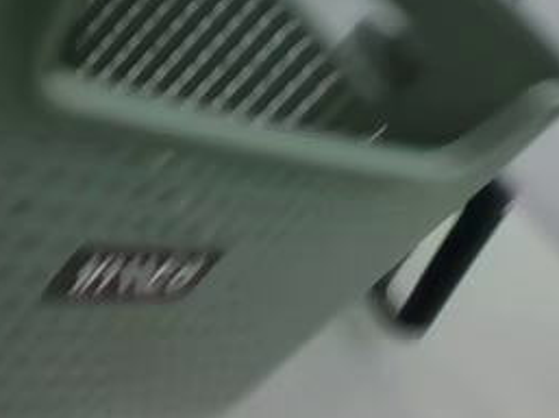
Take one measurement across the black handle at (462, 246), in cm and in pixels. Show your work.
True size: about 8.4 cm
Opposite edges: (386, 323), (512, 197)
Size in the image = sqrt((512 - 386)^2 + (323 - 197)^2) = 178 px
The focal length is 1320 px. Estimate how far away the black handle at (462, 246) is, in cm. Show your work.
Distance = focal length * true size / size in the image = 1320 * 8.4 / 178 = 62.3 cm
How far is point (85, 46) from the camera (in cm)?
57.7
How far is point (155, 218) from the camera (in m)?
0.32
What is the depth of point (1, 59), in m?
0.24
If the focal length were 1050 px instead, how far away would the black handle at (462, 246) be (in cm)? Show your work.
Distance = focal length * true size / size in the image = 1050 * 8.4 / 178 = 49.6 cm
